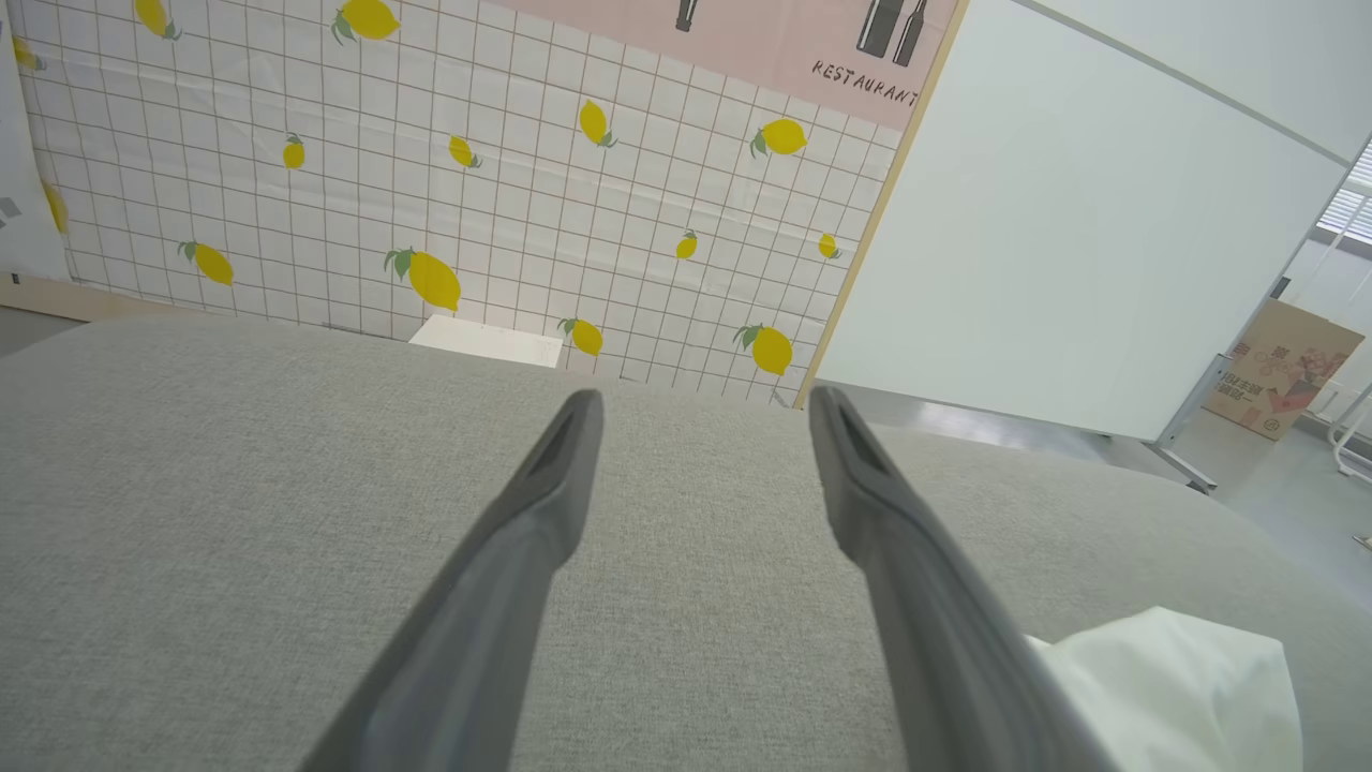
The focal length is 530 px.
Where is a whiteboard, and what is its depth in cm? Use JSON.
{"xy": [1102, 210], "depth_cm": 104.3}
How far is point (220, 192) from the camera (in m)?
0.735
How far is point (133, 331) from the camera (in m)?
0.325
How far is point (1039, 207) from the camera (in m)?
1.028
